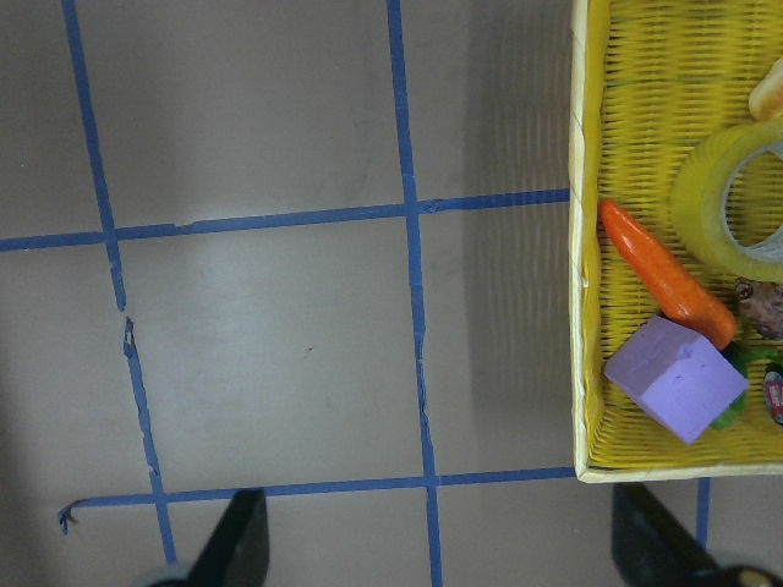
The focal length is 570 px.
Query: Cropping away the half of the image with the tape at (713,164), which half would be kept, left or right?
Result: left
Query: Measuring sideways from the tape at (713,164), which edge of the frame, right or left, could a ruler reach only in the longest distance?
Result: left
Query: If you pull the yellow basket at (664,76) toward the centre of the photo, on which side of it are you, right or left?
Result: left
